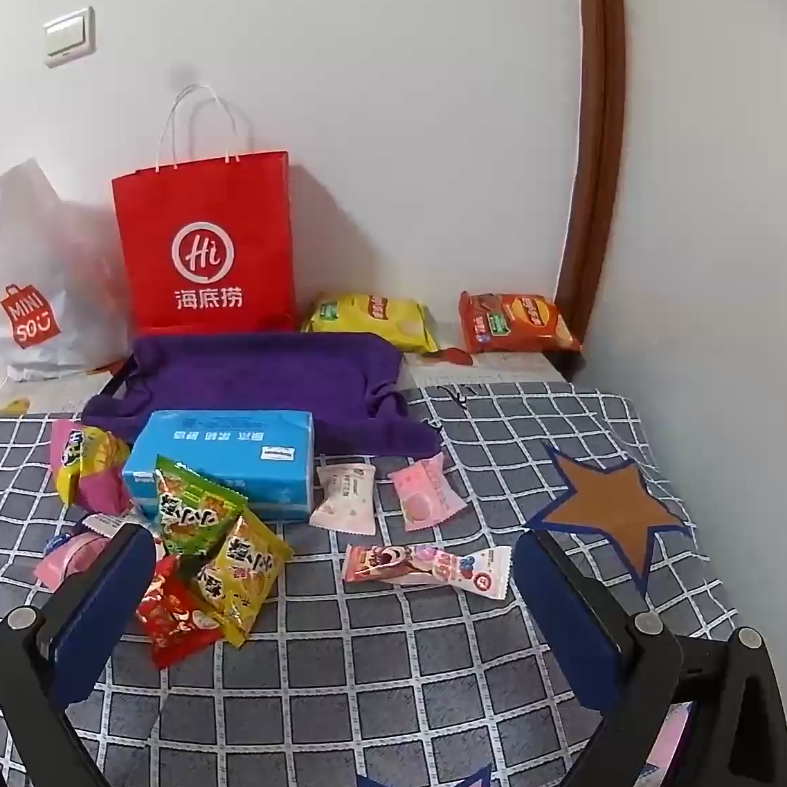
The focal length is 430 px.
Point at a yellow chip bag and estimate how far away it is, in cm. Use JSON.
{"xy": [392, 318], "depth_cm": 60.0}
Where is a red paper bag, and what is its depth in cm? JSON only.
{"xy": [204, 231], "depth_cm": 48.7}
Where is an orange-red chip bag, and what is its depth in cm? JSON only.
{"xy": [496, 322], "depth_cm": 60.2}
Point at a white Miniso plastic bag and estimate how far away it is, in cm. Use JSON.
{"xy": [46, 303], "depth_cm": 47.9}
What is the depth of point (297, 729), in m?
0.204
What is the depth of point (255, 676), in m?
0.230
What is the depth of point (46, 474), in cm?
37.7
